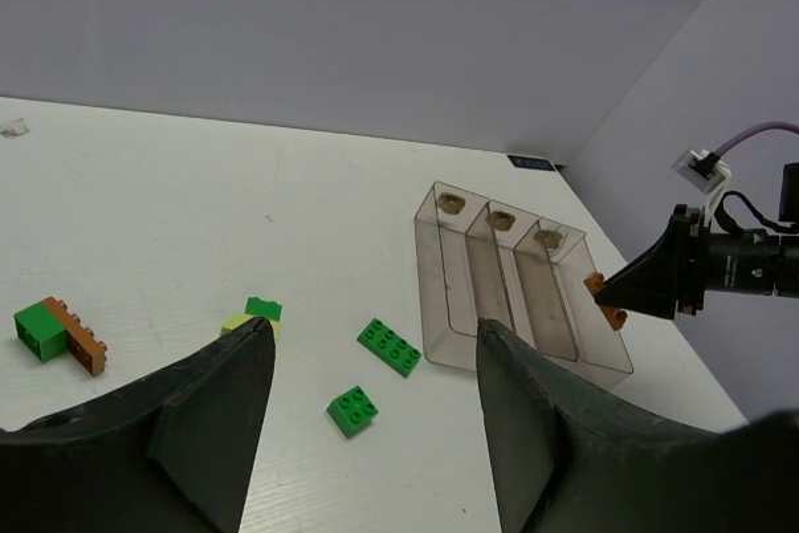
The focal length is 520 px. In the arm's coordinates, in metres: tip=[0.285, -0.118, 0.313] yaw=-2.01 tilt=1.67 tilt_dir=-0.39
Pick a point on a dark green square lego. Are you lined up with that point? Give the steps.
Dark green square lego: at (40, 329)
Spot straight below the gripper: below the picture
Gap right in the picture ≈ -0.159 m
Gap up in the picture ≈ 0.144 m
Picture right, in the arm's axes = (cos(yaw), sin(yaw)) = (cos(-2.01), sin(-2.01)) = (-0.425, -0.905)
Picture up, in the arm's axes = (-sin(yaw), cos(yaw)) = (0.905, -0.425)
Move = gap right × picture right + gap up × picture up = -0.159 × (-0.425, -0.905) + 0.144 × (0.905, -0.425) = (0.198, 0.083) m
New position = tip + move = (0.285, -0.118) + (0.198, 0.083) = (0.483, -0.035) m
Length of the move = √(0.198² + 0.083²) = 0.215 m
Lined up (within 0.02 m)? 0.215 ≥ 0.02, so no
